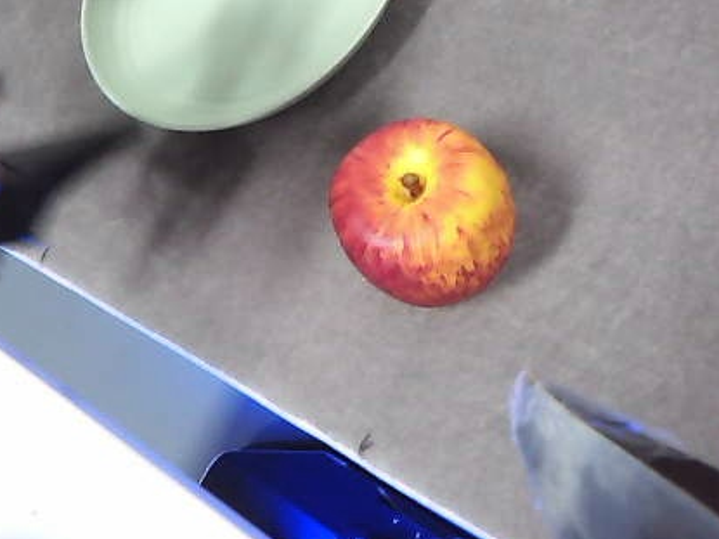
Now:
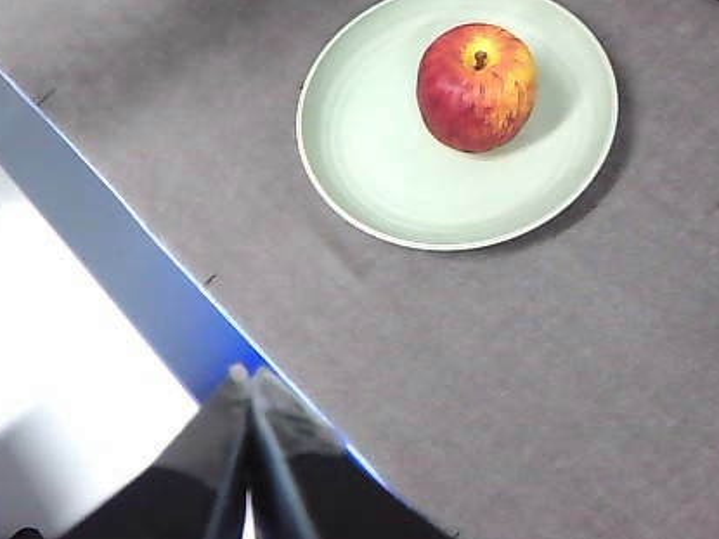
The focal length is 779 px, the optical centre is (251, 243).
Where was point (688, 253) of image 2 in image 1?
[542, 14]
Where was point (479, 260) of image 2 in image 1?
[315, 118]
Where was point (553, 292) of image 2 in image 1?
[403, 118]
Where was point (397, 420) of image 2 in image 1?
[270, 329]
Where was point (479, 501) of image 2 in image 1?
[380, 388]
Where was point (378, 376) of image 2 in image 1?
[239, 288]
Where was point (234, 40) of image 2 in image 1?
out of view
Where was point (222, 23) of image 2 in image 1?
out of view
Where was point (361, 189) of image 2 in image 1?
[175, 94]
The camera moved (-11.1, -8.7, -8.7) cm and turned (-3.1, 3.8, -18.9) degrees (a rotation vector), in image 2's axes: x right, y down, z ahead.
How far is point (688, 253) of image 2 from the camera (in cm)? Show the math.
In image 1: (542, 14)
Lens distortion: small
With the camera's turn undone = (542, 14) rotated by (3.1, -3.8, 18.9) degrees = (553, 72)
Shift in y = 72 - 253 = -181 px
Pixels from centre = 72 - 243 = -171 px
Depth = (focal length · move down - pixels from centre · move ahead) / shift = (779 · (-8.7) - (-171) · (-8.7)) / (-181) = (-6777.3 - 1487.7) / (-181) = -8265 / (-181) = 45.7 cm
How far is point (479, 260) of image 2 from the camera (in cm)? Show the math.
In image 1: (315, 118)
Lens distortion: small
With the camera's turn undone = (315, 118) rotated by (3.1, -3.8, 18.9) degrees = (309, 95)
Shift in x = 309 - 479 = -170 px
Pixels from centre = 309 - 251 = 58 px
Depth = (focal length · move right - pixels from centre · move ahead) / shift = (779 · (-11.1) - 58 · (-8.7)) / (-170) = (-8646.9 - (-504.6)) / (-170) = -8142.3 / (-170) = 47.9 cm
